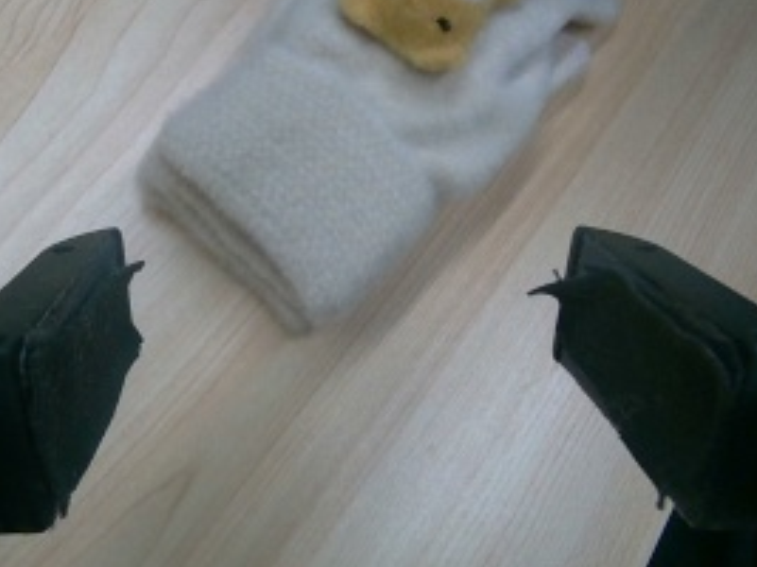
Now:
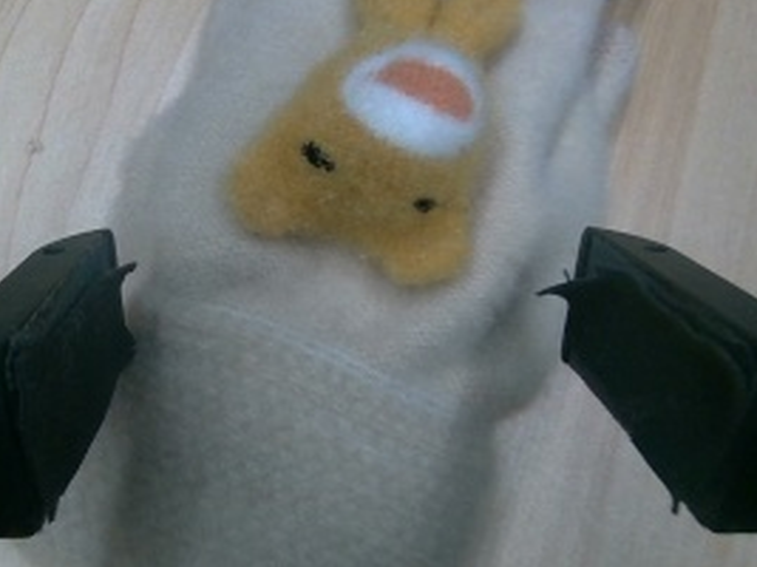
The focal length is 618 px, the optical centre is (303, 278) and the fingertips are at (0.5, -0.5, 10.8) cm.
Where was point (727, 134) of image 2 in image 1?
[632, 132]
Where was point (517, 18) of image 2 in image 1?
out of view
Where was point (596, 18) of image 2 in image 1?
[566, 19]
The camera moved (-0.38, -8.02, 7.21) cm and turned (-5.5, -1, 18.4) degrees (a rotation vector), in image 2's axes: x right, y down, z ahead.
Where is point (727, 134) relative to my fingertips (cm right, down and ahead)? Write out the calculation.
Same point in image 1: (632, 132)
Lens distortion: small
Without the rotation = (632, 132) rotated by (5.5, 1, -18.4) degrees = (582, -37)
Disparity in y = -37 - 134 = -171 px
Pixels from centre = -37 - 278 = -315 px
Depth = (focal length * move down - pixels from centre * move ahead) / disparity = (618 * (-8.02) - (-315) * 7.21) / (-171) = (-4956.36 - (-2271.15)) / (-171) = -2685.21 / (-171) = 15.7 cm
Right of the camera = (x - centre x) * depth / focal length = (727 - 303) * 15.7 / 618 = 10.8 cm
Down from the camera = (y - centre y) * depth / focal length = (134 - 278) * 15.7 / 618 = -3.7 cm
From the fingertips = (right, down, depth) - fingertips = (10.8, -3.7, 15.7) - (0.5, -0.5, 10.8) = (10.3, -3.2, 4.9) cm
Would closing now pinch that exact spot? no
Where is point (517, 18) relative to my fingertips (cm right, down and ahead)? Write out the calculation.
Same point in image 1: out of view, so can't triangulate
Estimated depth: about 12.4 cm
Right of the camera = (x - centre x) * depth / focal length = (517 - 303) * 12.4 / 618 = 4.3 cm
Down from the camera = (y - centre y) * depth / focal length = (18 - 278) * 12.4 / 618 = -5.2 cm
From the fingertips = (right, down, depth) - fingertips = (4.3, -5.2, 12.4) - (0.5, -0.5, 10.8) = (3.8, -4.7, 1.6) cm
Would closing now pinch that exact spot? no
